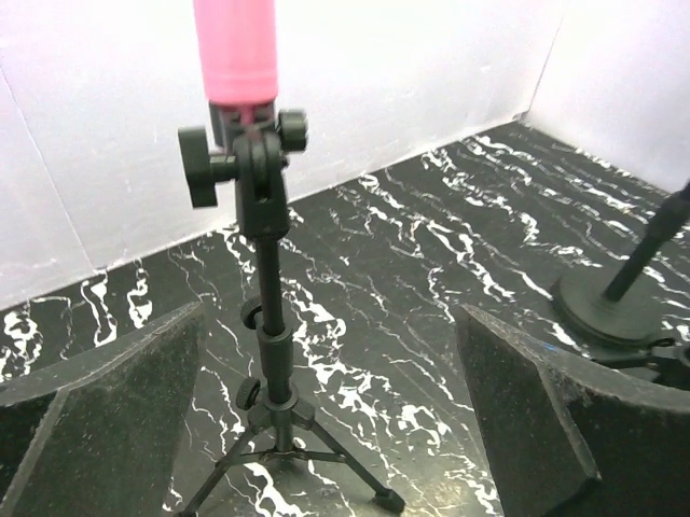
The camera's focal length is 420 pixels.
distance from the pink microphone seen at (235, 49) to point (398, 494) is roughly 31 centimetres
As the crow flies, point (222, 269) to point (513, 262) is 34 centimetres.
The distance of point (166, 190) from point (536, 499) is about 46 centimetres.
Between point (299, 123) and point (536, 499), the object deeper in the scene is point (299, 123).
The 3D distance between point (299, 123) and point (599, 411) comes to 15 centimetres.
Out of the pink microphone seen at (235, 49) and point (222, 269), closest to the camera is the pink microphone seen at (235, 49).
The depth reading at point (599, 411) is 7 centimetres.
